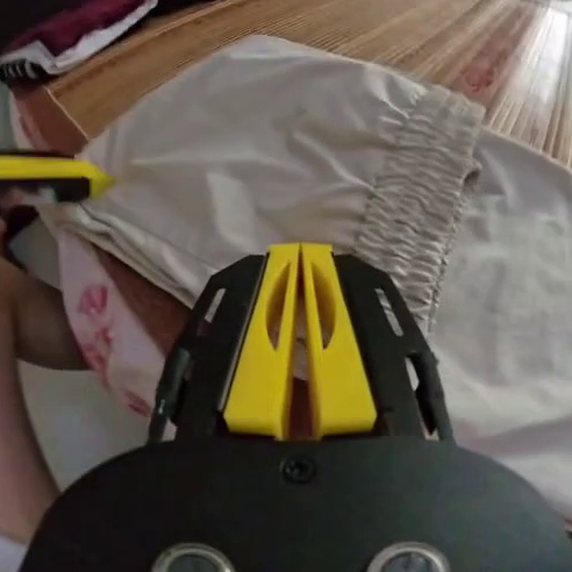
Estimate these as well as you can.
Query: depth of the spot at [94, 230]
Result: 31.7 centimetres
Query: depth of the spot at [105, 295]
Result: 31.3 centimetres
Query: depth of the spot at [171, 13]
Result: 70.6 centimetres
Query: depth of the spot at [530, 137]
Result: 32.3 centimetres
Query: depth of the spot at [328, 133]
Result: 31.6 centimetres
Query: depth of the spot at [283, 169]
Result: 30.8 centimetres
